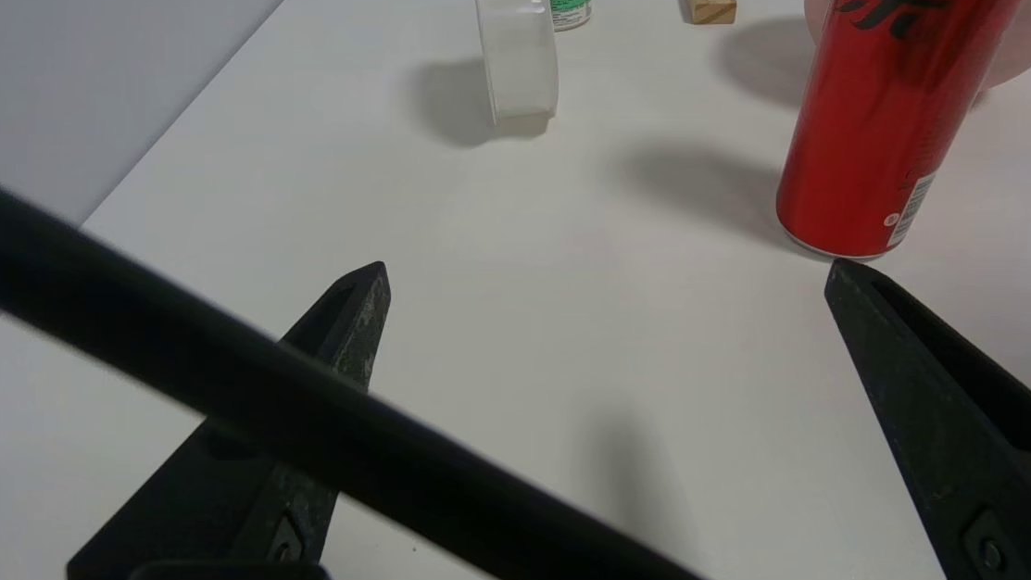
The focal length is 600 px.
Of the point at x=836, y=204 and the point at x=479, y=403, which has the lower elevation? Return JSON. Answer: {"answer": "point at x=479, y=403"}
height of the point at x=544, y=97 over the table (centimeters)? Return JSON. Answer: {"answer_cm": 2.4}
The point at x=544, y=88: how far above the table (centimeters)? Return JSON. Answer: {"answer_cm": 3.0}
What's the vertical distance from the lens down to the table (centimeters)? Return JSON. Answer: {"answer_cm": 17.5}
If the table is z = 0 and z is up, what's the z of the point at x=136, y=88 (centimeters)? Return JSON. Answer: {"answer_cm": 2.8}
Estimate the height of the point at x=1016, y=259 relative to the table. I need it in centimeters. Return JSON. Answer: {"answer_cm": 0.0}
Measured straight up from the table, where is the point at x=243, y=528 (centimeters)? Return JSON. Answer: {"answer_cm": 11.5}
